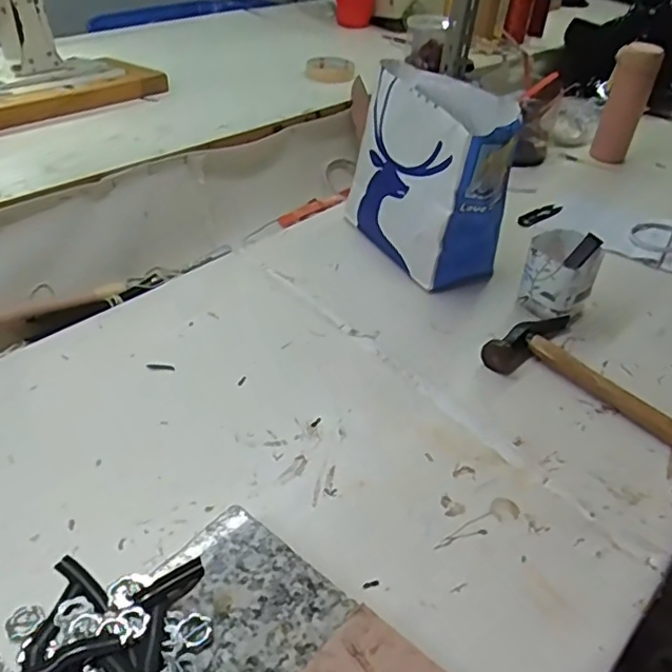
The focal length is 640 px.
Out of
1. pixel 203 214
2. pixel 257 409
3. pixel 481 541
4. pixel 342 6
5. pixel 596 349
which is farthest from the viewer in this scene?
pixel 342 6

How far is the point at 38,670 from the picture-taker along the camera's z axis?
1.318 feet

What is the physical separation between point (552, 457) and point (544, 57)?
106.6 cm

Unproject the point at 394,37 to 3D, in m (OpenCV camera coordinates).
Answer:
(0.121, -0.618, 1.319)

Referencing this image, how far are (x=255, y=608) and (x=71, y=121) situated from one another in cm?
75.6

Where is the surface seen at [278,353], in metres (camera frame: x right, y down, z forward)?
(-0.064, 0.019, 0.705)

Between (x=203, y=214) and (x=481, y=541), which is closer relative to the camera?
(x=481, y=541)

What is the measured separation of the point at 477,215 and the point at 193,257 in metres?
0.389

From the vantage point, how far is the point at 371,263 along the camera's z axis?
845 mm

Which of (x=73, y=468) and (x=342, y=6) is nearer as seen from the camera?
(x=73, y=468)

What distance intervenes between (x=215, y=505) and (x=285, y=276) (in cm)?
34.8

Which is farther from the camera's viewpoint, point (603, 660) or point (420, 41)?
point (420, 41)

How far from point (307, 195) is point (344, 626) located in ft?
2.324

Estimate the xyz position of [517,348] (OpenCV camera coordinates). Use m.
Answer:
(0.202, 0.013, 0.710)

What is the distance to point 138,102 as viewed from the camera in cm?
98.2

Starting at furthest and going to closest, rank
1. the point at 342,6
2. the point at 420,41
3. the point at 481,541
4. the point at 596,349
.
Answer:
the point at 342,6
the point at 420,41
the point at 596,349
the point at 481,541

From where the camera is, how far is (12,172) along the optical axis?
30.85 inches

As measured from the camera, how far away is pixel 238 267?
2.690 ft

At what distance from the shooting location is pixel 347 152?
3.447 feet

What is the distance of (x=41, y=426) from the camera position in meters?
0.600

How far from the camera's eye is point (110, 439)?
594 millimetres

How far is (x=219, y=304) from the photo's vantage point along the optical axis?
0.758 m

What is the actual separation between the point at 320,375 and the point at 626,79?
2.606 feet
